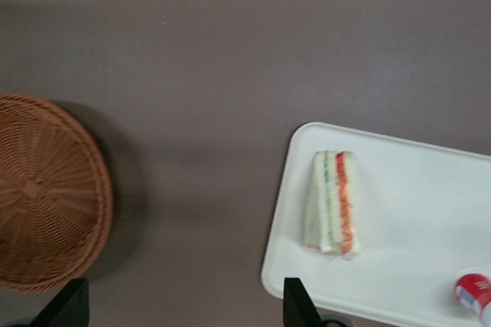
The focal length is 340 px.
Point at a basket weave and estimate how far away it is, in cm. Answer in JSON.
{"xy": [32, 202], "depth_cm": 52.6}
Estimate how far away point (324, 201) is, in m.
0.43
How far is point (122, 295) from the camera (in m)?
0.54
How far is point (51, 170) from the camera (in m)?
0.52
